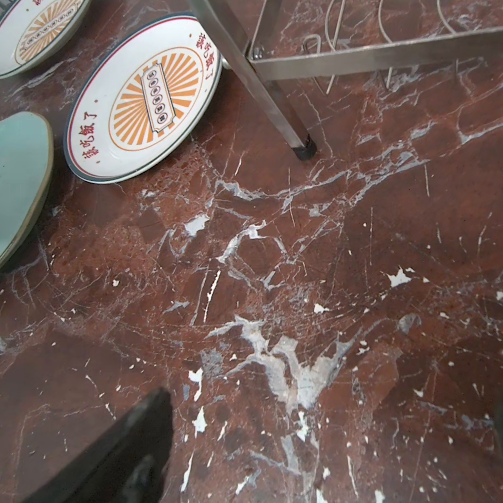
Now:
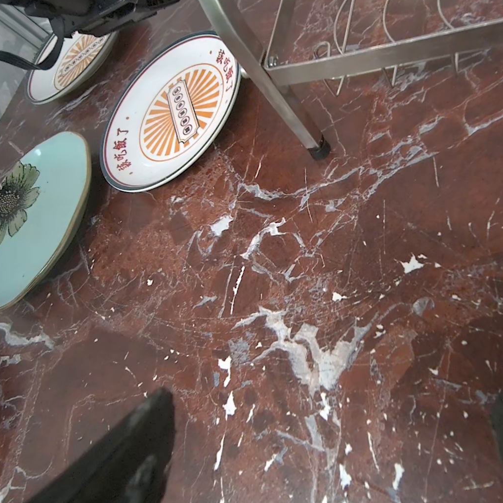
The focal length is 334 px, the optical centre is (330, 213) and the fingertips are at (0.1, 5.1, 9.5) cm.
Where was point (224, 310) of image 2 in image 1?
[196, 317]
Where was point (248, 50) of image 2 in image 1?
[231, 38]
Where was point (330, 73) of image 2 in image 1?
[320, 71]
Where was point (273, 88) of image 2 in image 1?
[257, 80]
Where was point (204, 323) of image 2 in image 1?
[174, 331]
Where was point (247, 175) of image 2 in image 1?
[226, 171]
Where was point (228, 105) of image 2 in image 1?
[208, 95]
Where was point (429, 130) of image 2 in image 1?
[421, 135]
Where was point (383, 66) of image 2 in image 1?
[377, 67]
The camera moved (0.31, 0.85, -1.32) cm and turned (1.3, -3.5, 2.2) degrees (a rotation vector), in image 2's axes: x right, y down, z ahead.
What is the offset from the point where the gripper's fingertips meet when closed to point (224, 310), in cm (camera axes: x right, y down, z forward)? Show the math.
In image 1: (196, 317)
Lens distortion: small
With the camera's turn undone = (196, 317) rotated by (-1.3, 3.5, -2.2) degrees = (222, 328)
Disparity in y = 328 − 310 = 18 px
Pixels from centre = 328 − 213 = 115 px
Depth = (focal length × move down − pixels from centre × move ahead) ÷ disparity = (334 × 0.85 − 115 × (-1.32)) ÷ 18 = (283.9 − (-151.8)) ÷ 18 = 435.7 ÷ 18 = 24.2 cm
Right of the camera ≈ -7.8 cm
Down from the camera ≈ 6.6 cm
From the fingertips = (right, down, depth) − fingertips = (-7.8, 6.6, 24.2) − (0.1, 5.1, 9.5) = (-7.9, 1.5, 14.7) cm
Between the fingers? no
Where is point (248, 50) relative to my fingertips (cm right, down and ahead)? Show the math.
In image 1: (231, 38)
Lens distortion: small
With the camera's turn undone = (231, 38) rotated by (-1.3, 3.5, -2.2) degrees = (248, 54)
Disparity in y = 54 − 50 = 4 px, too small to triangulate
Depth ≈ 17.9 cm
Right of the camera ≈ -4.4 cm
Down from the camera ≈ -8.2 cm
From the fingertips = (right, down, depth) − fingertips = (-4.4, -8.2, 17.9) − (0.1, 5.1, 9.5) = (-4.5, -13.3, 8.4) cm
Between the fingers? no
